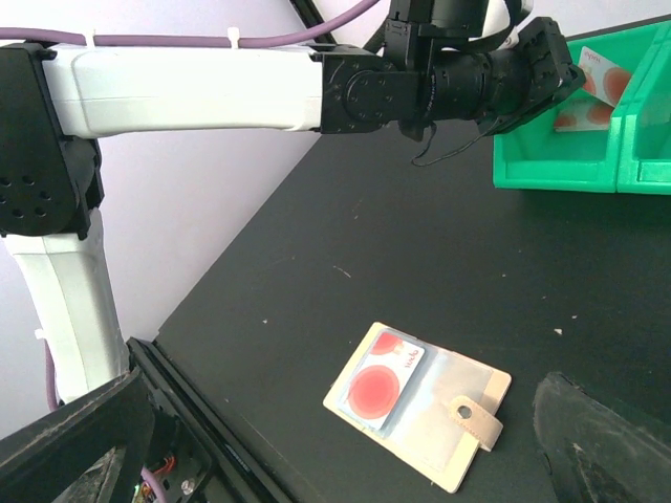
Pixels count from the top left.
depth to the spot at (146, 362) (centimetres): 66.1
deeper of the spot at (642, 83) and the spot at (260, 398): spot at (260, 398)
viewer distance to the spot at (68, 394) (centimetres): 39.6
dist the spot at (388, 458) to the spot at (642, 83) (centimetres): 39.5
distance camera to the spot at (578, 433) (centimetres): 7.7
